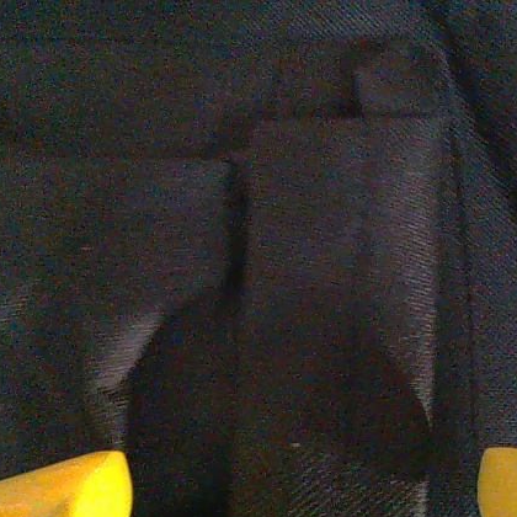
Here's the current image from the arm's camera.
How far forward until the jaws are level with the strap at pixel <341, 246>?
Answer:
That'd be 0.024 m.
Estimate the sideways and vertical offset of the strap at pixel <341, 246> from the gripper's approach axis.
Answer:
It's 0.007 m right and 0.038 m up.
